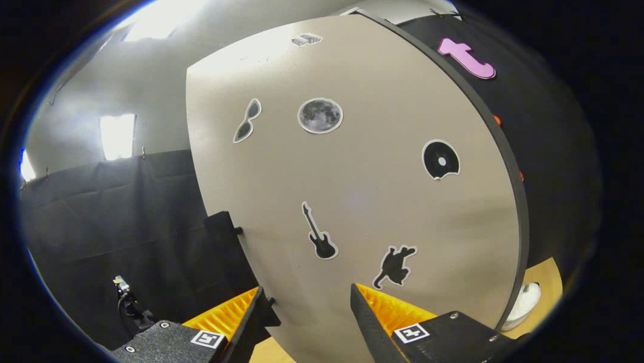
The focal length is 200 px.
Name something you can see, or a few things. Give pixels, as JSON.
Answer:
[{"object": "sticker-covered cabinet door", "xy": [355, 220]}]

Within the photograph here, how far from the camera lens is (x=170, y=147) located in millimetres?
785

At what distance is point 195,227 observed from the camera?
2.217 ft

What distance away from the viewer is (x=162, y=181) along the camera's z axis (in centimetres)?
73.8

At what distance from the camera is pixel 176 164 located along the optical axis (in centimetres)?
74.2

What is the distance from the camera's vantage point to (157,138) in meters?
0.824

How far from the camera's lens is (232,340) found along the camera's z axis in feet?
0.187

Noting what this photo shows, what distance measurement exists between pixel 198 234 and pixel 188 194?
21.0 cm

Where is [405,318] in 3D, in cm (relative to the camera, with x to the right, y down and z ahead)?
(5.5, 9.0, 8.0)

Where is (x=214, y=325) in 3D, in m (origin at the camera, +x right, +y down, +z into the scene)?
(-0.061, 0.093, 0.068)

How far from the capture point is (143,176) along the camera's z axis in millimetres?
770

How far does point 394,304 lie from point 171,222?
0.965 metres

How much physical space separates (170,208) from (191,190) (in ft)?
0.578

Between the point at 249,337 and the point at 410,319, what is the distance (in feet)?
0.328

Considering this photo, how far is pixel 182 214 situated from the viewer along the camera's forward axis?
69.0cm
